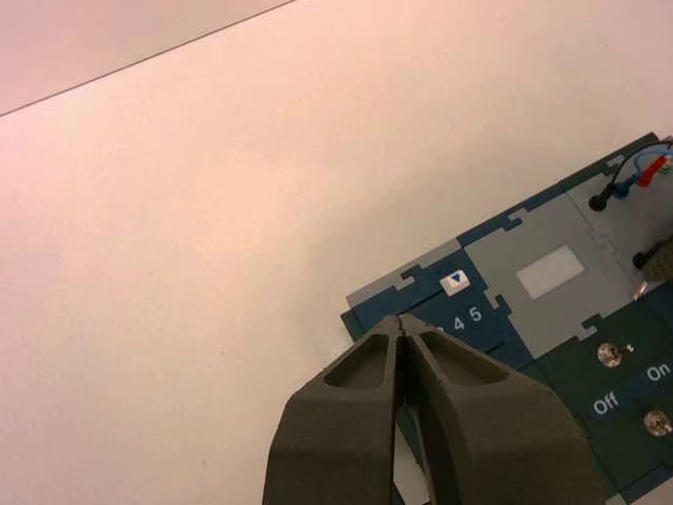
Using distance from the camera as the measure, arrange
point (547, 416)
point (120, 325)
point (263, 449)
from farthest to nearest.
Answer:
point (120, 325) → point (263, 449) → point (547, 416)

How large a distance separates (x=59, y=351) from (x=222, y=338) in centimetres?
15.9

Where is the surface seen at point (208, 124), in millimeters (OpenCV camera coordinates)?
(-141, -142, 520)

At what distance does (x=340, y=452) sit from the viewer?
0.071 m

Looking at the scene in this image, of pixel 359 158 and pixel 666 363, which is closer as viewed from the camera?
pixel 666 363

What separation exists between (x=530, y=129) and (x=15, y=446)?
1.929ft

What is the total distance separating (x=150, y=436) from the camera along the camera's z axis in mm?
420

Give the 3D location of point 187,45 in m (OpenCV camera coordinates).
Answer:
(-0.176, -0.248, 0.559)

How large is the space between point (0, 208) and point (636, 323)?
0.621 metres

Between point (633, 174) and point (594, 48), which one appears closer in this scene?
point (633, 174)

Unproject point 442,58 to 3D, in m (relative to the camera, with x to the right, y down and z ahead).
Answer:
(0.122, -0.223, 0.515)

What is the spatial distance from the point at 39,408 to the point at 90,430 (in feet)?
0.185

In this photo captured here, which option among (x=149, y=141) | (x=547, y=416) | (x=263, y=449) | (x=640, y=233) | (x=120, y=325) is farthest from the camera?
(x=149, y=141)

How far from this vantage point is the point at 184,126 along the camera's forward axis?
52.2cm

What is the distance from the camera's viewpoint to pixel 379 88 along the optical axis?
51.1 centimetres

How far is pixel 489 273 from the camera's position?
1.131 feet

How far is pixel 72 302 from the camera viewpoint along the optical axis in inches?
18.51

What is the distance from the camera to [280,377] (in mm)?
424

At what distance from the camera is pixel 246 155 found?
50.2 cm

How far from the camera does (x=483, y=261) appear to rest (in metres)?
0.348

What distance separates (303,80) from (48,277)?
340 millimetres

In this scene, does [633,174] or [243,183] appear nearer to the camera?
[633,174]

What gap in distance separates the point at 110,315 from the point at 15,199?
181 mm
